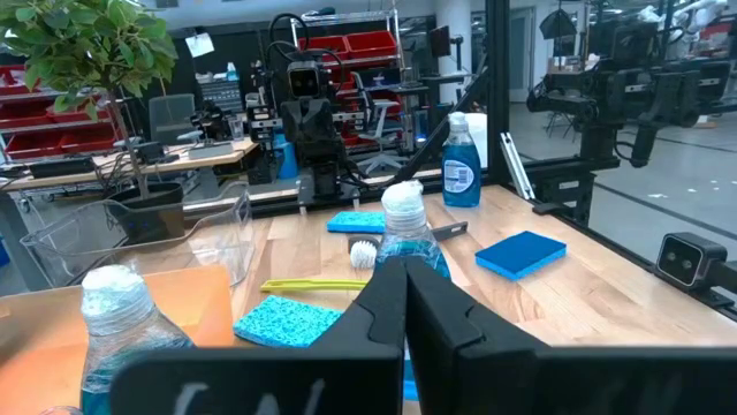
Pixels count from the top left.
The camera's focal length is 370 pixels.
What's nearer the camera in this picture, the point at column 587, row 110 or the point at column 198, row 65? point at column 587, row 110
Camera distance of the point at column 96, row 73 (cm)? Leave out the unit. 55.2
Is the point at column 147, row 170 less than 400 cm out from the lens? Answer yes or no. yes
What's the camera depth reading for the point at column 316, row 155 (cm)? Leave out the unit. 72.4
